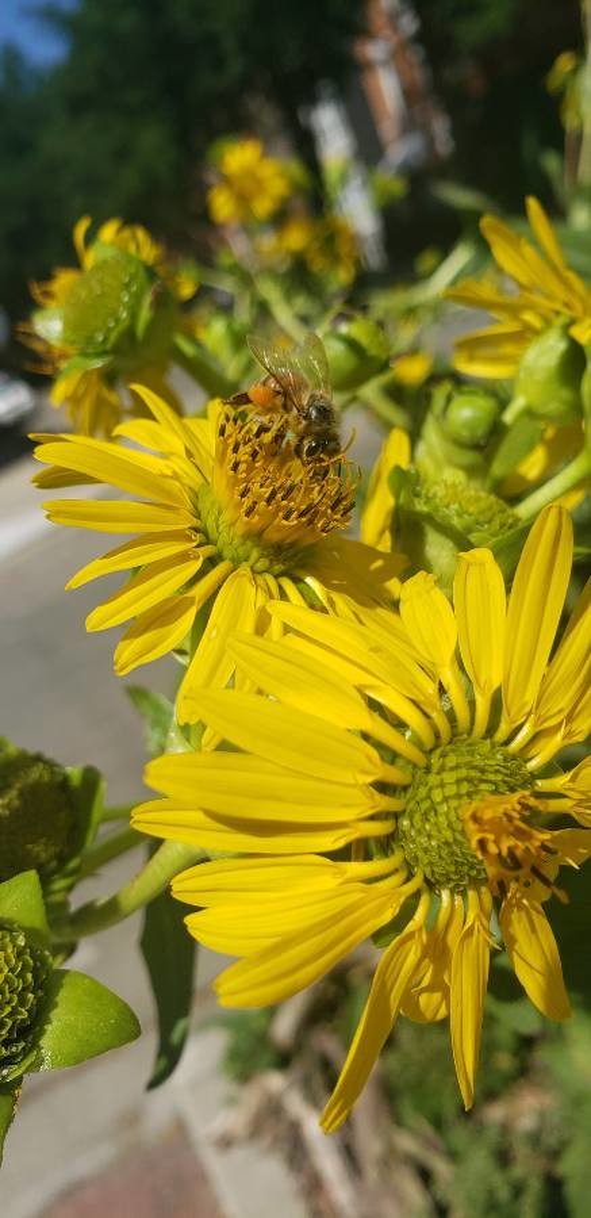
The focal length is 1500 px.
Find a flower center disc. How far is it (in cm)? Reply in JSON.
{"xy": [446, 804], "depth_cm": 21.0}
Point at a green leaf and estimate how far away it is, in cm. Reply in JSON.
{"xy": [168, 979], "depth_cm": 23.7}
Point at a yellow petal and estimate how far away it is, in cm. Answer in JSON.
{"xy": [256, 835], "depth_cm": 19.6}
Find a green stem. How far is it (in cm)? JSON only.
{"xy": [130, 892], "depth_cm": 21.8}
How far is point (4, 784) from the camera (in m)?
0.229
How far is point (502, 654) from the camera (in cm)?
21.0
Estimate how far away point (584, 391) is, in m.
0.237
